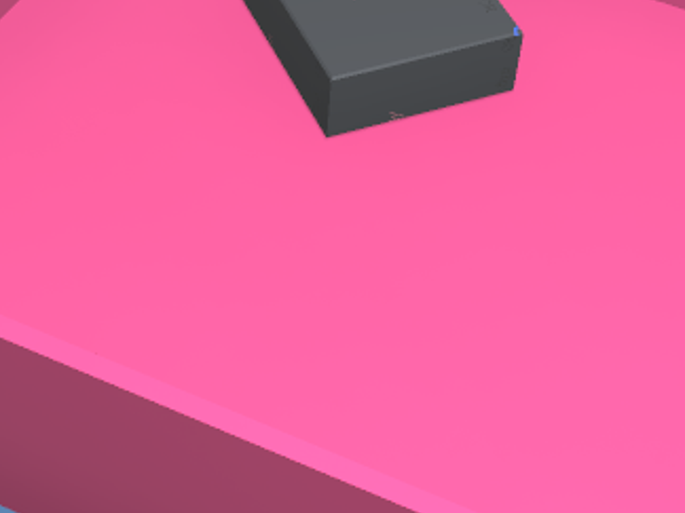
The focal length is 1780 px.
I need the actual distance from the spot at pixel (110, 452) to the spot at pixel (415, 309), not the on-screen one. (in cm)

About 12.9 cm

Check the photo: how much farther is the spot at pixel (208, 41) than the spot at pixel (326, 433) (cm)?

About 11.1 cm

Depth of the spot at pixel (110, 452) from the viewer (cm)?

About 44.1 cm

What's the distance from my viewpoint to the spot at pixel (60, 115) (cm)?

About 58.5 cm

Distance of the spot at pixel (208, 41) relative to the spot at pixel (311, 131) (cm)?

About 5.7 cm

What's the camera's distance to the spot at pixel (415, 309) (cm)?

About 53.8 cm

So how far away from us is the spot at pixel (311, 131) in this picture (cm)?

About 58.7 cm

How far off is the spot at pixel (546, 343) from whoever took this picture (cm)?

About 53.2 cm

